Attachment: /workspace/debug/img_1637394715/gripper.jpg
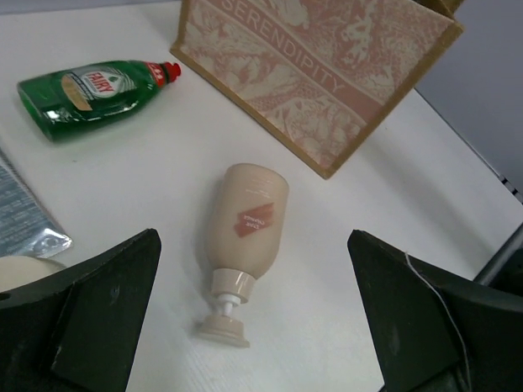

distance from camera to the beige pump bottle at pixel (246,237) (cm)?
35.7 centimetres.
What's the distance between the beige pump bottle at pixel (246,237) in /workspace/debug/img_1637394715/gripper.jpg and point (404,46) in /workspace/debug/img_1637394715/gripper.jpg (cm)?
26.7 centimetres.
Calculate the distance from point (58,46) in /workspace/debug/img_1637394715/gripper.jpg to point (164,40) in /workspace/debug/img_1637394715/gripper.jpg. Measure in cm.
15.9 centimetres.
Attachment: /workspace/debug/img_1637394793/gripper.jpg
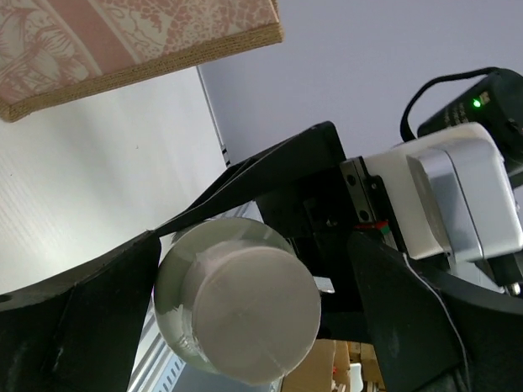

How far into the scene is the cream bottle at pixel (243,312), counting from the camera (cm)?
11.5 centimetres.
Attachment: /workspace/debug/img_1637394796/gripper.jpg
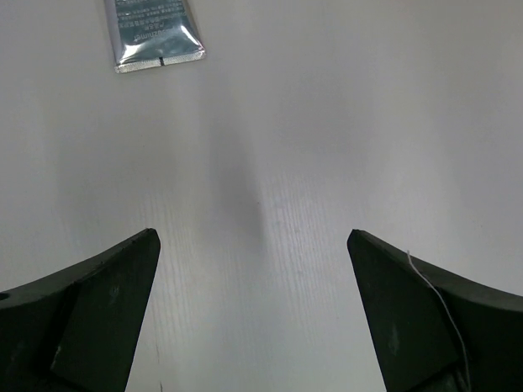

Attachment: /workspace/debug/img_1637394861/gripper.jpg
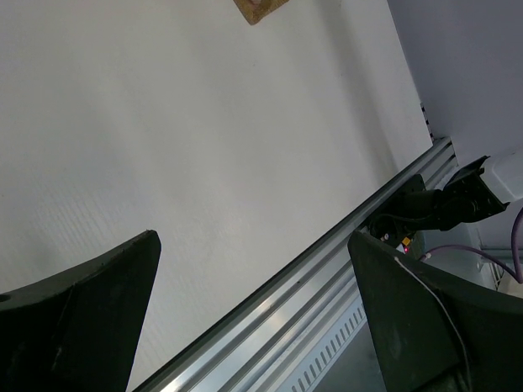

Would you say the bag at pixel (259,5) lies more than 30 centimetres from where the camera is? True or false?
True.
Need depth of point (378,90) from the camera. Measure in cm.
56.2 centimetres.
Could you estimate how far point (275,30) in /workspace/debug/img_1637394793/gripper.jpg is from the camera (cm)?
21.6 centimetres.
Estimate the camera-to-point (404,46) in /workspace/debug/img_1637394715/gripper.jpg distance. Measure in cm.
34.9 centimetres.
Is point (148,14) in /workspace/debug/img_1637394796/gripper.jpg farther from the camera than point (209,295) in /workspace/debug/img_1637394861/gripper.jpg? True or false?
False.
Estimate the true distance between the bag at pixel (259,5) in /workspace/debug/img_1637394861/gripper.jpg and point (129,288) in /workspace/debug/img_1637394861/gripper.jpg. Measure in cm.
36.9 centimetres.
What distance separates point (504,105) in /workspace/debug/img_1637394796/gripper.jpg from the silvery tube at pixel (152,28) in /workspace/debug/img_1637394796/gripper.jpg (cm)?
32.7 centimetres.
